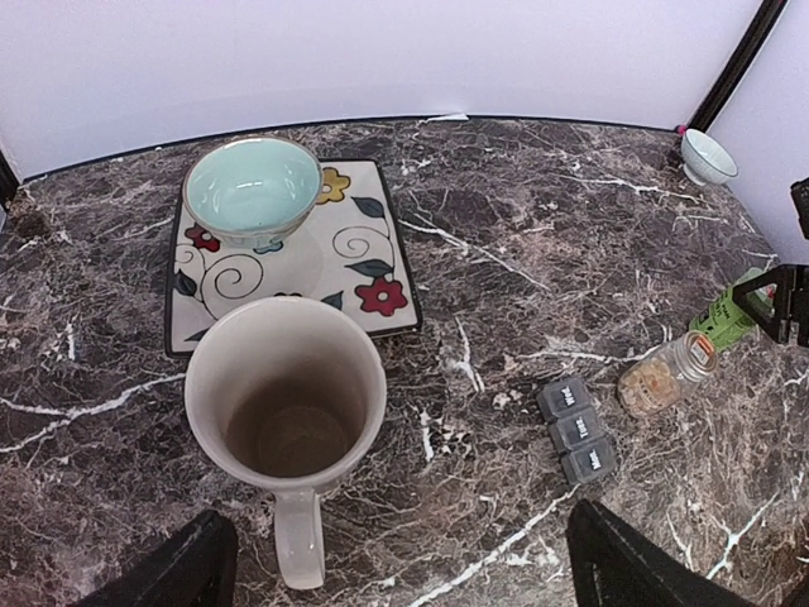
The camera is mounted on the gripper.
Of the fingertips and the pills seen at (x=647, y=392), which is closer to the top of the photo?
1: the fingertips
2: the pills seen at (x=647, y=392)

2

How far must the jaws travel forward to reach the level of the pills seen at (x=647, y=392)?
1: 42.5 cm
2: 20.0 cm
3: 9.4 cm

2

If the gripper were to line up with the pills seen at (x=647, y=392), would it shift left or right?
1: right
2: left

1

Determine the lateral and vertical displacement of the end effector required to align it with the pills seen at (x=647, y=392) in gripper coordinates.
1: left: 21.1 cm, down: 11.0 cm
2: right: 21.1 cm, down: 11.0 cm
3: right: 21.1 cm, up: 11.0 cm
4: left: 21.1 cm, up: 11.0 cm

2

